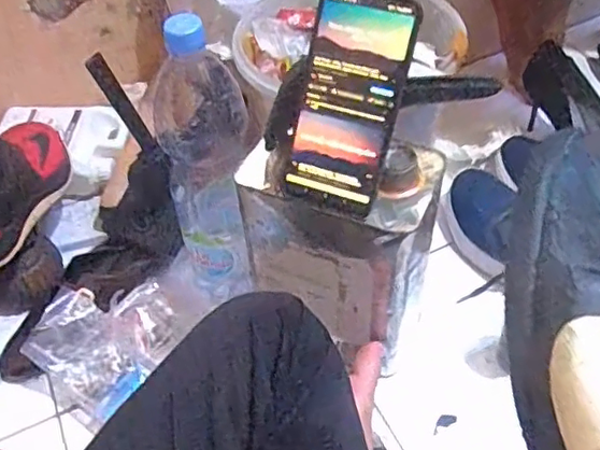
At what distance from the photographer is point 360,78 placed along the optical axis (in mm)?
496

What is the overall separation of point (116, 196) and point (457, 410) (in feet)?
1.548

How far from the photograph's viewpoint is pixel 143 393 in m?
0.482

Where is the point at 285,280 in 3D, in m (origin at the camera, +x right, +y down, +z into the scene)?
(-0.014, 0.053, 0.610)

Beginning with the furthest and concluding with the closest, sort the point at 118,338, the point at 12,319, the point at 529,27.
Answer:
1. the point at 529,27
2. the point at 12,319
3. the point at 118,338

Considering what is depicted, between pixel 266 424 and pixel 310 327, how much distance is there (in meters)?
0.083

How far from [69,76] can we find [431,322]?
576mm

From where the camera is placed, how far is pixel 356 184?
0.511 metres

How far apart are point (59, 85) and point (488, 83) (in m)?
0.586

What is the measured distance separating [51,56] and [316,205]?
51.5cm

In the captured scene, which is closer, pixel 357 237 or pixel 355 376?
pixel 357 237

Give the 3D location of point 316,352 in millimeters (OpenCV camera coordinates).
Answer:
(13, 97, 489)

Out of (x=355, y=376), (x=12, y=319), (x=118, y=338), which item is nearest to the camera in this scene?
(x=355, y=376)

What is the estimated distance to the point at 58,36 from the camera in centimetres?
83.9

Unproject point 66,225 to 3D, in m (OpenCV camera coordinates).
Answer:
(-0.309, 0.001, 0.838)

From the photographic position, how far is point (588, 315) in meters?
0.169

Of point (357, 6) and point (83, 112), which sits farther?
point (83, 112)

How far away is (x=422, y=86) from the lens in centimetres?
54.2

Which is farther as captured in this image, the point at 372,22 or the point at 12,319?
the point at 12,319

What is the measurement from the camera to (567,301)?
173 millimetres

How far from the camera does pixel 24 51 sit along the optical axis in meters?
0.825

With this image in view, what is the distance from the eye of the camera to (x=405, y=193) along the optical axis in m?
0.532

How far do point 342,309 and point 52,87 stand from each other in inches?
20.85
